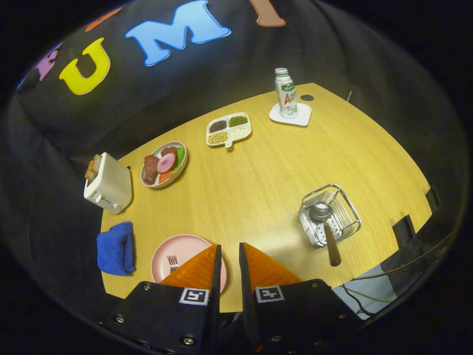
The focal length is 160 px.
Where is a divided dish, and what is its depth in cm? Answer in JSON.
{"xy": [229, 129], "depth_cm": 54.1}
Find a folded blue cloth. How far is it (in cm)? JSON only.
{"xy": [116, 248], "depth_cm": 32.6}
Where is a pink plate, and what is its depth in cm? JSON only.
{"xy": [178, 250], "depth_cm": 33.7}
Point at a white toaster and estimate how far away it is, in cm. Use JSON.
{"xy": [109, 184], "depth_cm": 41.1}
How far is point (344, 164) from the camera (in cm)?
32.8
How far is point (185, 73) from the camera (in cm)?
46.2
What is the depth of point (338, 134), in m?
0.387
